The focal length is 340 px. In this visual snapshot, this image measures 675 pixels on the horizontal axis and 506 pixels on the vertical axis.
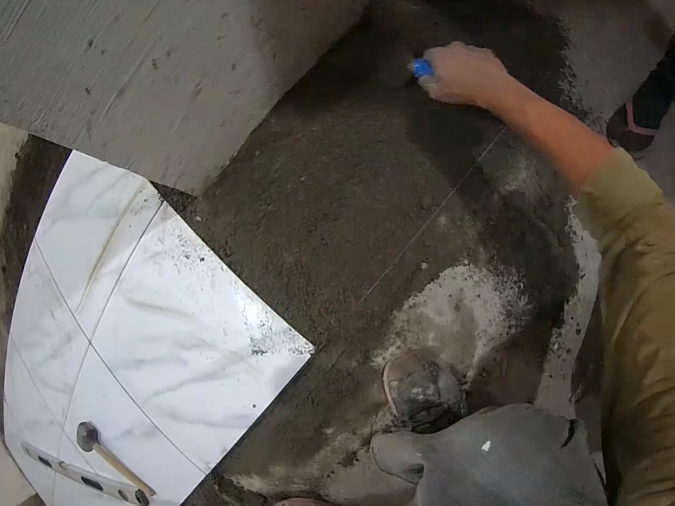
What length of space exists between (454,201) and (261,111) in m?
0.37

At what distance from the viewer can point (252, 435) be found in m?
0.55

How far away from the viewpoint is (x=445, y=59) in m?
0.36

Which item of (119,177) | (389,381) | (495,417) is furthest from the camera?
(119,177)

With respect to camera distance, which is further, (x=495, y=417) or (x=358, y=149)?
(x=358, y=149)

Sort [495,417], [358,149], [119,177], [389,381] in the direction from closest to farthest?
[495,417] → [389,381] → [358,149] → [119,177]

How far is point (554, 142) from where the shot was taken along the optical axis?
0.26 m

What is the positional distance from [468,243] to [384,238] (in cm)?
13.6

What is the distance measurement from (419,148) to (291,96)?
25.3 cm

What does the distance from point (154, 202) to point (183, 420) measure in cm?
43.6

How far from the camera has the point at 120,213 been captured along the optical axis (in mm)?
602

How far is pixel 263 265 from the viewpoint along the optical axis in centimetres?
55.1

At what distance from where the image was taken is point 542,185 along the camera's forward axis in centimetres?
48.6

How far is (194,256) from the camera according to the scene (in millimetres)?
566

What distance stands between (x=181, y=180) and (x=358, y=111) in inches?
12.57

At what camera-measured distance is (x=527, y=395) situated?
483 mm

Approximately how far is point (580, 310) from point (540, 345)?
10.2 cm

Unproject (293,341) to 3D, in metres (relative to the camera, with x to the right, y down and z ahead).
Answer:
(-0.074, 0.143, 0.530)

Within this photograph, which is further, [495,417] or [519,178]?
[519,178]

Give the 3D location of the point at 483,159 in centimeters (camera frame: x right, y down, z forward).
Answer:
(24.1, -16.0, 50.4)

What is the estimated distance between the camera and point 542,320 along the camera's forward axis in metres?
0.48

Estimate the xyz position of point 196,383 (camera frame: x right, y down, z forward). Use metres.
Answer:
(-0.275, 0.243, 0.560)
